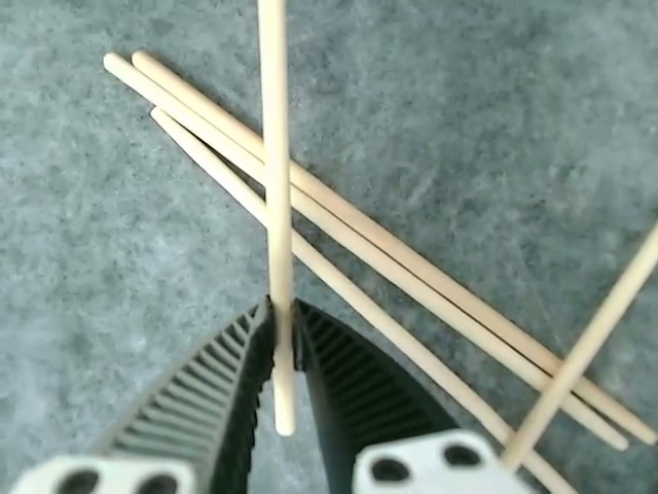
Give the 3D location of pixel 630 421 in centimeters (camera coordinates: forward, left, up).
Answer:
(13.8, -9.0, -5.1)

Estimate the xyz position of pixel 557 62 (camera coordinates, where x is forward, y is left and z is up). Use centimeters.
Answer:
(12.9, -6.3, 5.2)

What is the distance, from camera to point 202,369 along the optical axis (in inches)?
3.84

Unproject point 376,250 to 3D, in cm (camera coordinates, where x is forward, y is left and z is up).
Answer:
(14.2, -1.5, 0.0)

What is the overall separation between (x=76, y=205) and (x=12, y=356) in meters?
0.06

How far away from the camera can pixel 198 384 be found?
9.4 centimetres

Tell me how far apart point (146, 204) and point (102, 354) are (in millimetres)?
53

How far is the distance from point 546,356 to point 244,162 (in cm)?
10.9

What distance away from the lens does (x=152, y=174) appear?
149 millimetres

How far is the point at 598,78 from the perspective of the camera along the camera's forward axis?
12.8cm

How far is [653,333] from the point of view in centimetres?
13.4

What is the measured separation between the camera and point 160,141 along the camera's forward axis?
0.15m

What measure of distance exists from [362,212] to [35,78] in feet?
0.38

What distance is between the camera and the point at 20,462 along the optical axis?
0.16 meters

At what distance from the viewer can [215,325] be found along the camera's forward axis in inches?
5.97

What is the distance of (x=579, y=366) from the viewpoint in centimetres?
13.6

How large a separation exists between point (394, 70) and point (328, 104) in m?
0.02

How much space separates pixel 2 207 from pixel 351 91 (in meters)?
0.12
